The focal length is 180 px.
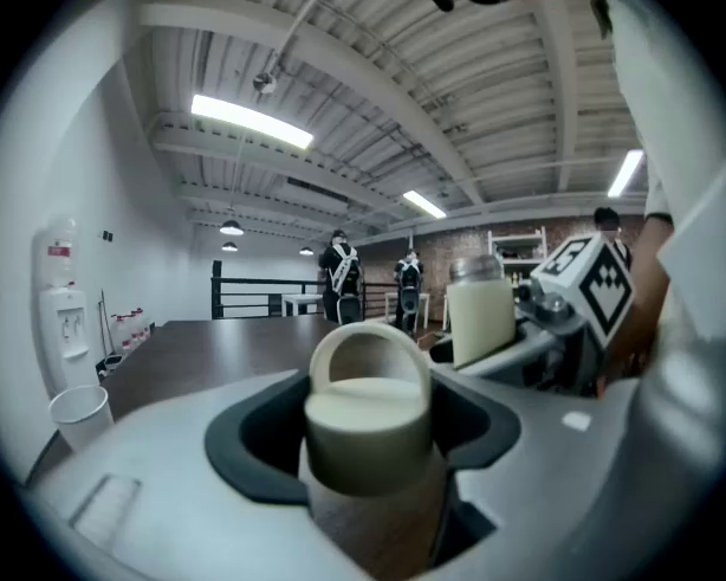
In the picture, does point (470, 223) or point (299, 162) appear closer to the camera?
point (299, 162)

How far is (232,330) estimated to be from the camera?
0.648m

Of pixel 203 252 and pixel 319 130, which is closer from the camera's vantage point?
pixel 319 130

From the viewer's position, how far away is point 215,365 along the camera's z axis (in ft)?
1.127

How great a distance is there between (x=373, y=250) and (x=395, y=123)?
12.178ft

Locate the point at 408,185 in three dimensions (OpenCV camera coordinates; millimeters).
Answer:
(859, -1984, 3010)

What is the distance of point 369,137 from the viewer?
188.4 centimetres

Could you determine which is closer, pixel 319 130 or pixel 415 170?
pixel 319 130

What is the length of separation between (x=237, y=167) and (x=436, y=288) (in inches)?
174.37

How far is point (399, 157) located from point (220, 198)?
358.5 cm

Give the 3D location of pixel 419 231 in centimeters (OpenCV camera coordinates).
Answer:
(141.1, -148.7, 423.6)

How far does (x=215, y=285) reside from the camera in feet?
6.648

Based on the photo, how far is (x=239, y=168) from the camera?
2350 mm

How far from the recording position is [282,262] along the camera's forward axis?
18.027 ft

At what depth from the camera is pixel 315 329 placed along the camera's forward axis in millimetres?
779

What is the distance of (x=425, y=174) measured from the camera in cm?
262.1

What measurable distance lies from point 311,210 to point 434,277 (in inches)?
137.81

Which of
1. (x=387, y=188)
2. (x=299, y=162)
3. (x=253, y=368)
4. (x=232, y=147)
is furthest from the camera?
(x=387, y=188)

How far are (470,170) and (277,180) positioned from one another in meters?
3.356

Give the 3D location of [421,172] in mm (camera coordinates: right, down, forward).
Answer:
(976, -1970, 2563)

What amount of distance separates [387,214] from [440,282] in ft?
6.929

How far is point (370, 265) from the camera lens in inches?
208.01

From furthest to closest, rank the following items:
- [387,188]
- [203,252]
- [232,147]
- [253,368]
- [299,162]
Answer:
[203,252] → [387,188] → [299,162] → [232,147] → [253,368]
